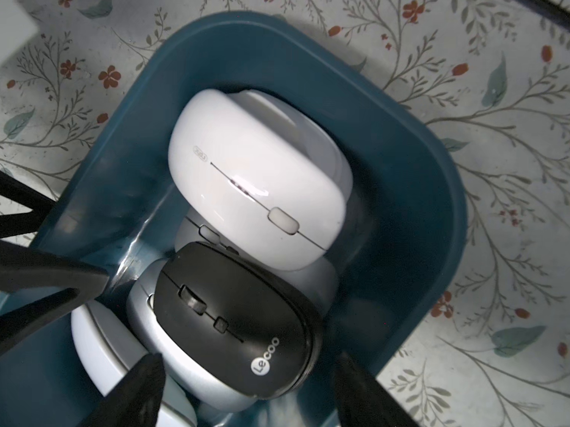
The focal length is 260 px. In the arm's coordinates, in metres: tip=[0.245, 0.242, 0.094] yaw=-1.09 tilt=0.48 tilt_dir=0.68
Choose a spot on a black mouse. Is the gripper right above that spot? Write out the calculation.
Black mouse: at (240, 320)
Going straight down, the gripper lands at: (261, 329)
Offset right in the image ≈ -0.011 m
Offset up in the image ≈ 0.003 m
Image right, in the arm's axes = (cos(yaw), sin(yaw)) = (cos(-1.09), sin(-1.09)) = (0.462, -0.887)
Image up, in the arm's axes = (-sin(yaw), cos(yaw)) = (0.887, 0.462)
Move = offset right × image right + offset up × image up = -0.011 × (0.462, -0.887) + 0.003 × (0.887, 0.462) = (-0.002, 0.011) m
New position = tip + move = (0.245, 0.242) + (-0.002, 0.011) = (0.243, 0.253) m
Distance to move = √((-0.002)² + 0.011²) = 0.011 m
Lined up (within 0.02 m)? 0.011 < 0.02, so yes
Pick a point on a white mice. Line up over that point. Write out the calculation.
White mice: at (248, 177)
Going straight down, the gripper lands at: (261, 329)
Offset right in the image ≈ -0.006 m
Offset up in the image ≈ 0.072 m
Image right, in the arm's axes = (cos(yaw), sin(yaw)) = (cos(-1.09), sin(-1.09)) = (0.462, -0.887)
Image up, in the arm's axes = (-sin(yaw), cos(yaw)) = (0.887, 0.462)
Move = offset right × image right + offset up × image up = -0.006 × (0.462, -0.887) + 0.072 × (0.887, 0.462) = (0.061, 0.039) m
New position = tip + move = (0.245, 0.242) + (0.061, 0.039) = (0.306, 0.281) m
Distance to move = √(0.061² + 0.039²) = 0.072 m
Lined up already (within 0.02 m)? 0.072 ≥ 0.02, so no
